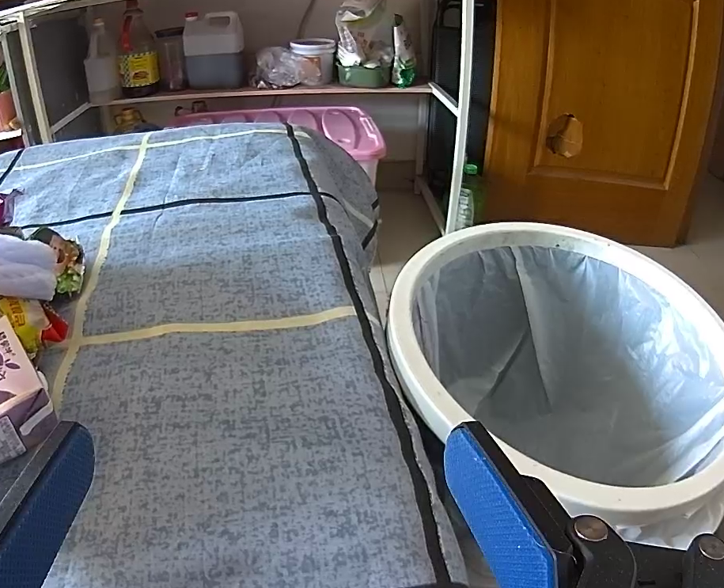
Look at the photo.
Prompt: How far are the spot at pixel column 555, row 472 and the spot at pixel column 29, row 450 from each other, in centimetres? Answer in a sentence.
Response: The distance separating the spot at pixel column 555, row 472 and the spot at pixel column 29, row 450 is roughly 22.2 centimetres.

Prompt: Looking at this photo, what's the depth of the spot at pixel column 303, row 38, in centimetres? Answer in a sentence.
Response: The spot at pixel column 303, row 38 lies at roughly 126.6 centimetres from the camera.

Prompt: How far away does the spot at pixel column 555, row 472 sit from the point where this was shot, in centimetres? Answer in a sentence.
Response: Seen from the camera, the spot at pixel column 555, row 472 lies at a depth of 18.0 centimetres.

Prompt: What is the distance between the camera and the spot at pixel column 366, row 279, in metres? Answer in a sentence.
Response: From where the picture was taken, the spot at pixel column 366, row 279 is about 0.306 metres away.

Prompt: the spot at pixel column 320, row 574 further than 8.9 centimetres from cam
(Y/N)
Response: Y.

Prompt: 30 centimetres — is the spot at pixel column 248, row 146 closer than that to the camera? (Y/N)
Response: N.

